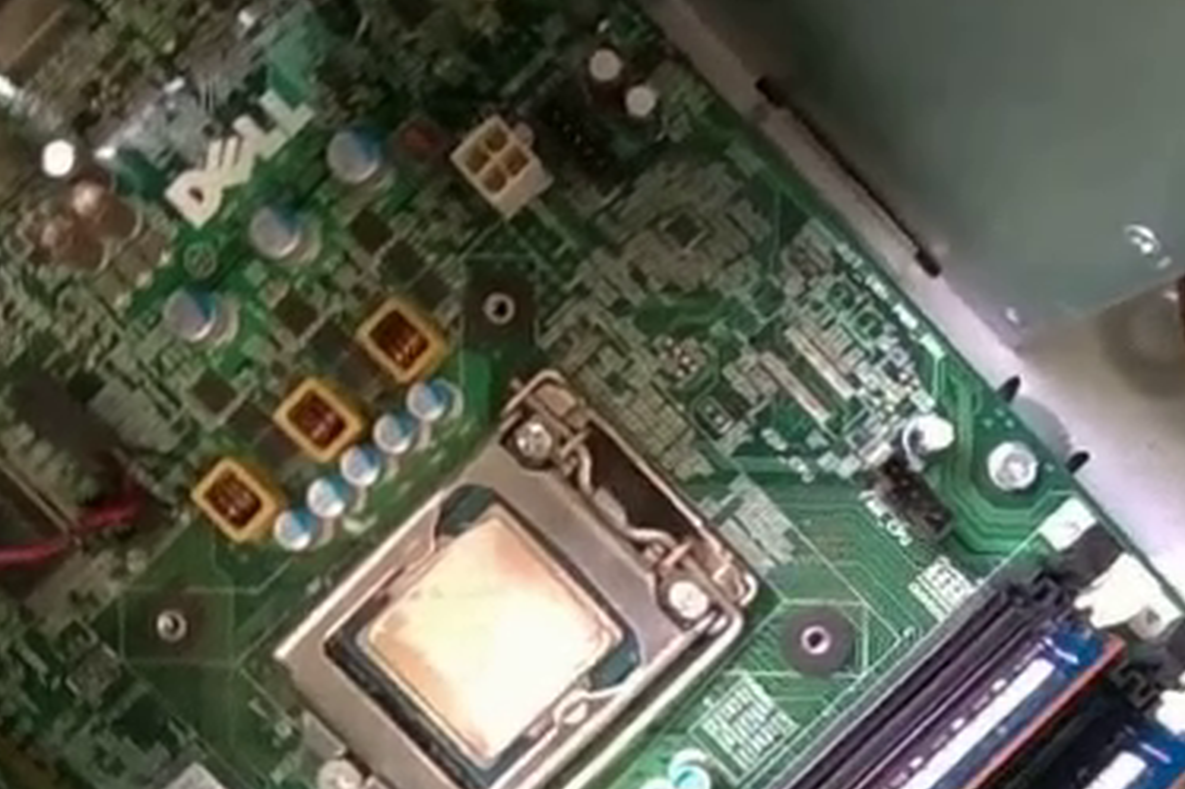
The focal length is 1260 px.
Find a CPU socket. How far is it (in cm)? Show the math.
Location: (518, 628)
Endpoints: (371, 773), (662, 482)
Size in the image = sqrt((662 - 371)^2 + (773 - 482)^2) = 412 px
Physical size: about 6.7 cm
Distance = focal length * physical size / size in the image = 1260 * 6.7 / 412 = 20.5 cm
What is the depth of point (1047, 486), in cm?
20.9
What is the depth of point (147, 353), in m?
0.202
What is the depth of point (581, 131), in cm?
19.8
